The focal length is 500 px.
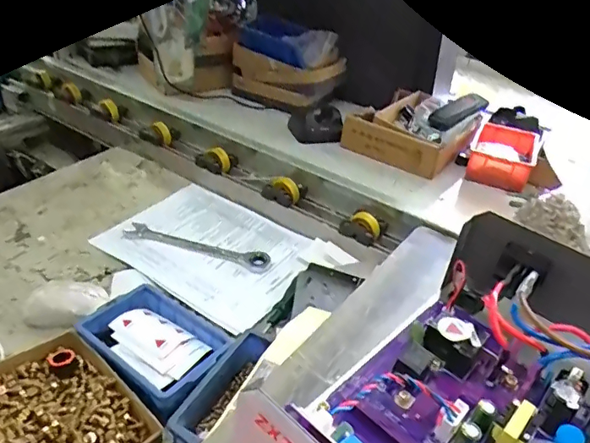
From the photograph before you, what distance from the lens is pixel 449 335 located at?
0.30m

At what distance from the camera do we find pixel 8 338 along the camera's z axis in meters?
0.58

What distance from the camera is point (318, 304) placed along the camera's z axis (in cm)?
62.3

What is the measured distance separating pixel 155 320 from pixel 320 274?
215 mm

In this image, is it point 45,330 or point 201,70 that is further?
point 201,70

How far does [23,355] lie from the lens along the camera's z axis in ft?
1.62

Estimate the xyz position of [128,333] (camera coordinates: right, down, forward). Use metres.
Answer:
(-0.177, 0.119, 0.530)

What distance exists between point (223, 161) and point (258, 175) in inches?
2.55

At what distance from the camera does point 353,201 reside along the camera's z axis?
784 mm

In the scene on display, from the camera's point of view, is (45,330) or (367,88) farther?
(367,88)

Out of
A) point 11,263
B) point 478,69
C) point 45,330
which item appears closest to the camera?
point 45,330

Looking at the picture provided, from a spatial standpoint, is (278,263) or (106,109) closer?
(278,263)

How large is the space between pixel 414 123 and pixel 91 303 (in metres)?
0.62

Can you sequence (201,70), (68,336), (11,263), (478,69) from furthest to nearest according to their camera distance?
(478,69)
(201,70)
(11,263)
(68,336)

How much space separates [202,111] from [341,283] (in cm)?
61.3

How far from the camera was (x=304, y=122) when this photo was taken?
87.0cm

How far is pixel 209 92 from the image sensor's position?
1.08 m

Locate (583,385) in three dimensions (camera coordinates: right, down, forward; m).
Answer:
(0.163, 0.093, 0.283)

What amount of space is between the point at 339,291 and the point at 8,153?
72.8 centimetres

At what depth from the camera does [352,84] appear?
1.21 m

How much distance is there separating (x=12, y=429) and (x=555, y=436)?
1.380 ft

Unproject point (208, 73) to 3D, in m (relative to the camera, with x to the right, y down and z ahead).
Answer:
(-0.179, -0.305, 1.034)

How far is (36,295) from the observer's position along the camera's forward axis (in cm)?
55.6
